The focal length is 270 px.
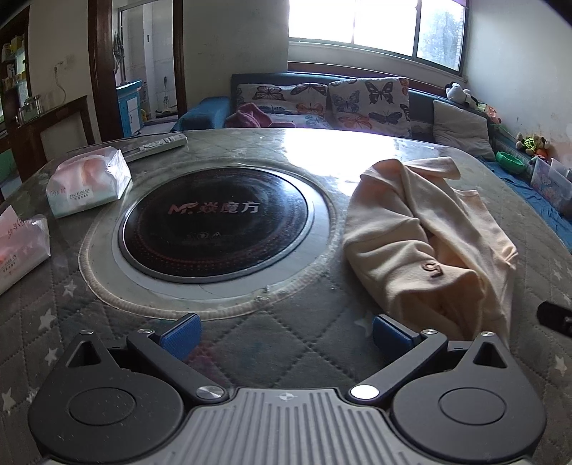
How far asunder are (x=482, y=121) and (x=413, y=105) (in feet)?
2.283

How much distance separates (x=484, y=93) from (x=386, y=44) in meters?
1.168

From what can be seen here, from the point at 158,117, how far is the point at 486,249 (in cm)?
412.0

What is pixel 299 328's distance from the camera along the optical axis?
0.200 metres

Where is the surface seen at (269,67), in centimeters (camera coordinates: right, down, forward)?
(-14.3, -136.6, 161.9)

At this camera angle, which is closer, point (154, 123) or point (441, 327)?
point (441, 327)

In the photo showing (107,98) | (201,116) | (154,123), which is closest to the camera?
(201,116)

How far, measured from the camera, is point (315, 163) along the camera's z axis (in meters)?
0.426

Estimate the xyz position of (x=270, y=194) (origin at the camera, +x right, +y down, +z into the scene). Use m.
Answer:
(-0.024, -0.077, 0.346)

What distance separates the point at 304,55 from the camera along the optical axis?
2.012 meters

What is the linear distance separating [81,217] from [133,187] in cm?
9.5

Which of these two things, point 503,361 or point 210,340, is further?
point 210,340

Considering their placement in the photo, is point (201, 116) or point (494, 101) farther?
point (494, 101)

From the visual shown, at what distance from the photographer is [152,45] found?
2.665m

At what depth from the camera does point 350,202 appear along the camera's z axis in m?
0.306

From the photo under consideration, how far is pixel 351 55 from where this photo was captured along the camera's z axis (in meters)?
2.016

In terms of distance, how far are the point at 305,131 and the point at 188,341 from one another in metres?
0.551

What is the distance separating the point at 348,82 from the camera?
1555 mm

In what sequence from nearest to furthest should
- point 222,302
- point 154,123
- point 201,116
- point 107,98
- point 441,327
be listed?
1. point 441,327
2. point 222,302
3. point 201,116
4. point 107,98
5. point 154,123

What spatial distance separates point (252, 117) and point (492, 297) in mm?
1483

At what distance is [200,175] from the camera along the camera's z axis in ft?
1.259

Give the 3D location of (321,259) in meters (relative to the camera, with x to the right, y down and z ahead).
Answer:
(0.032, 0.006, 0.257)

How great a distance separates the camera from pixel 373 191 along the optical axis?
0.304 metres
